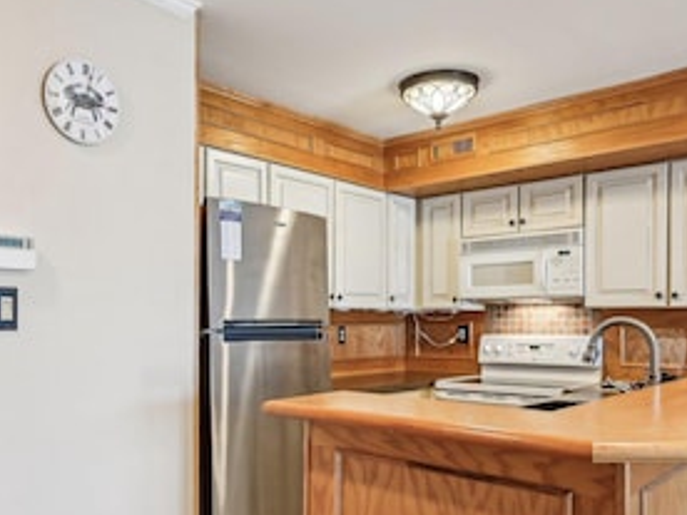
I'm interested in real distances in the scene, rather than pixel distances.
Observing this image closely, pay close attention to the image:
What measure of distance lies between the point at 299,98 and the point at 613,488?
2.66 m

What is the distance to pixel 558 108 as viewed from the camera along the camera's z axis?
3677 mm

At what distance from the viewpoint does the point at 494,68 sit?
3.24 metres

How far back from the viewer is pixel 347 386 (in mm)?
4013

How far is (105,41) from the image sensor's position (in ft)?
7.19

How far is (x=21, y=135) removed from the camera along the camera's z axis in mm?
1921

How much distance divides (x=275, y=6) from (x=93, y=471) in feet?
5.87

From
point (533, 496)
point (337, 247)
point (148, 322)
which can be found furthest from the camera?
point (337, 247)

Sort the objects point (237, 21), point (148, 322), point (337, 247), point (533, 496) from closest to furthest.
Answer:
1. point (533, 496)
2. point (148, 322)
3. point (237, 21)
4. point (337, 247)

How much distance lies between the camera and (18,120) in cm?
192

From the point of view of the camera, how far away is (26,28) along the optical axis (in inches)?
77.9

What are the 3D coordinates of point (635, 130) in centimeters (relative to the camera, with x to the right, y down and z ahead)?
(138, -58, 345)

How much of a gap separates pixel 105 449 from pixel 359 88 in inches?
85.3

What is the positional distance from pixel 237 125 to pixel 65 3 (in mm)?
1373

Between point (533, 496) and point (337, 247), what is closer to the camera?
point (533, 496)

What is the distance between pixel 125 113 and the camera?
7.30 ft

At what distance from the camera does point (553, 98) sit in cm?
364

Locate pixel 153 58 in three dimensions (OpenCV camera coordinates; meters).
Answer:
(-0.68, -0.68, 2.33)

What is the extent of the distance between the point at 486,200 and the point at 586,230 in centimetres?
63

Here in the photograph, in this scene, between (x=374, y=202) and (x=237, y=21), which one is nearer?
(x=237, y=21)

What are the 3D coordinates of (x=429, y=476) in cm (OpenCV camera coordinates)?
(20, 54, 158)

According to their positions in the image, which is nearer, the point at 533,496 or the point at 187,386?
the point at 533,496

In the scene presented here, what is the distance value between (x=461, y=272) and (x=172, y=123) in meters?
2.38
